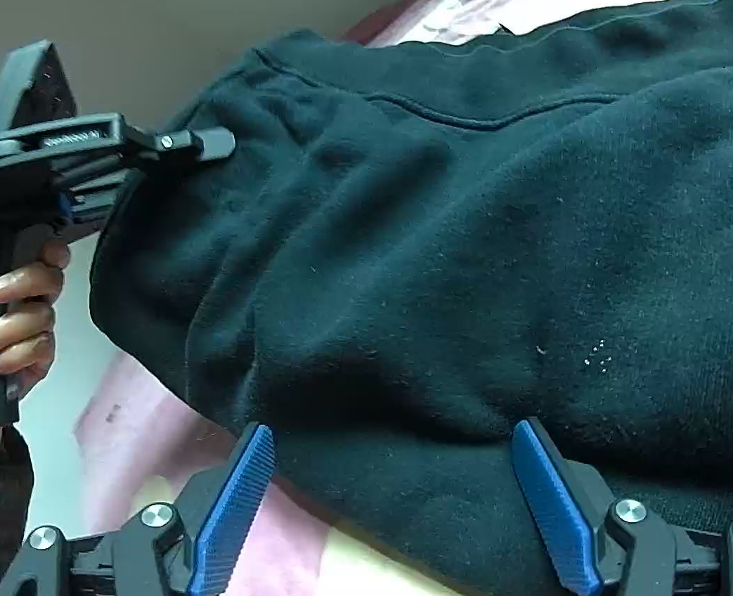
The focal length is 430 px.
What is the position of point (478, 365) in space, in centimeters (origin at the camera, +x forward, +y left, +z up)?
(12.0, -3.2, -1.9)

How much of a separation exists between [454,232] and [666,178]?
0.065 meters

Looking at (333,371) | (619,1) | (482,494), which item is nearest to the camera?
(482,494)

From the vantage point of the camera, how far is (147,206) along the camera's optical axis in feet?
0.698

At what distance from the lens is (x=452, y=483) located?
4.42 inches

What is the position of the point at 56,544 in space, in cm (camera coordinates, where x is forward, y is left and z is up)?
(5.9, 6.3, -4.7)

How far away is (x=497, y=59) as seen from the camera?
7.63 inches

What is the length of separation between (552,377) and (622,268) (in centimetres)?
3.5

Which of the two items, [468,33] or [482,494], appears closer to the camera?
[482,494]

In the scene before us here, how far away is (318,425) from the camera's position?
15.0 centimetres

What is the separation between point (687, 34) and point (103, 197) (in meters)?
0.325

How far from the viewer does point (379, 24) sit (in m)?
0.606

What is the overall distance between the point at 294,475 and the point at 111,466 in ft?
1.494

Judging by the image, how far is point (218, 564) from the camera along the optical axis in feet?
0.222

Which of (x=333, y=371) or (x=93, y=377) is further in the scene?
(x=93, y=377)

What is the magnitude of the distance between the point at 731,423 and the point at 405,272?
100 mm

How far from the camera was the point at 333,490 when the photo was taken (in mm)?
139

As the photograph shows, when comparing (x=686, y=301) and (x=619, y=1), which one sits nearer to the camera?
(x=686, y=301)

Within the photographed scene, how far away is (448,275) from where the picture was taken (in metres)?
0.127

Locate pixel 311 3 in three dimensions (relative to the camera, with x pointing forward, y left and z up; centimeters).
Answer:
(77.4, 12.9, 64.0)

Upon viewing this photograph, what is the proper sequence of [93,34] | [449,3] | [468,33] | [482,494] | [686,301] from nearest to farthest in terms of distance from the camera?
[686,301] → [482,494] → [468,33] → [449,3] → [93,34]

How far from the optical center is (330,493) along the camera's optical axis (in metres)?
0.140

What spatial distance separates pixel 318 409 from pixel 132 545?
9.1 cm
